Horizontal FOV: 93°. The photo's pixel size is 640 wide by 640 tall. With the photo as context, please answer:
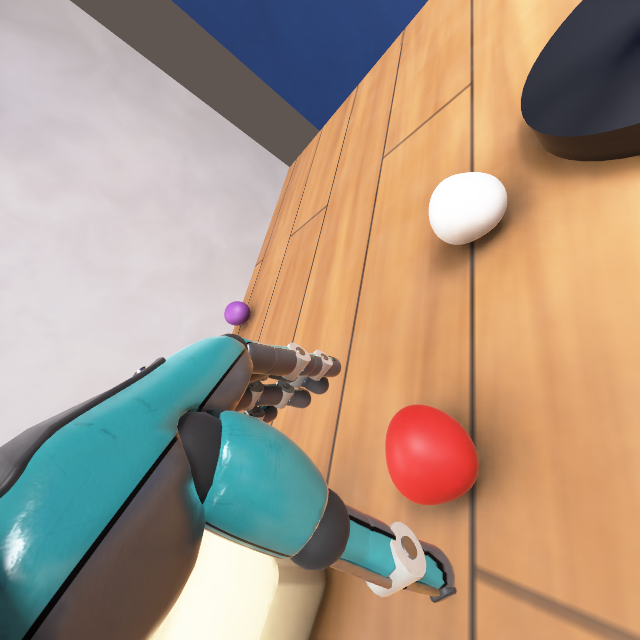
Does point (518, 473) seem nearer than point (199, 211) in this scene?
Yes

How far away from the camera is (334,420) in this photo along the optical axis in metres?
0.222

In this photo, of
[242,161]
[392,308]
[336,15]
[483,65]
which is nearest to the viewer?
[392,308]

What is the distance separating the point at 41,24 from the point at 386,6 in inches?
71.11

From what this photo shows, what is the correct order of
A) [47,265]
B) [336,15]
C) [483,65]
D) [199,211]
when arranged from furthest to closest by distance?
[199,211]
[336,15]
[47,265]
[483,65]

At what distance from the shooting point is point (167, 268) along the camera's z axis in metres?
1.707

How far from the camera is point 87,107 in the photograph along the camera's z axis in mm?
1641

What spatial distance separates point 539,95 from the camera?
16.5cm

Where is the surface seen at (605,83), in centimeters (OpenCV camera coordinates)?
(13.0, -10.8, 13.7)

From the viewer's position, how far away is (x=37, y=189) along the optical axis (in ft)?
4.706

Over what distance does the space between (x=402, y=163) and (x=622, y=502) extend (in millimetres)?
287

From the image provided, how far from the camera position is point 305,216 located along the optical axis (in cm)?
46.4

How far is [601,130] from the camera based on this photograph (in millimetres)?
130

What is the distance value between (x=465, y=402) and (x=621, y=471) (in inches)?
2.28

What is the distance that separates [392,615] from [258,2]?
88.18 inches

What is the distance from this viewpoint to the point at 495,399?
0.138 metres

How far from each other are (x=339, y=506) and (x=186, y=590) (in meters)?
0.346

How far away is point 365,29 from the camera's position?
152.4 cm

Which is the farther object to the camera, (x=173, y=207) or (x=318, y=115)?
(x=318, y=115)

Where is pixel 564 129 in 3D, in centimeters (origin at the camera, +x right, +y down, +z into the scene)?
(11.8, -9.2, 14.4)

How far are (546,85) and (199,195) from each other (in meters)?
2.077

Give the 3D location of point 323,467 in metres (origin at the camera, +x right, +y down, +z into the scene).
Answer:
(0.002, 0.104, 0.212)
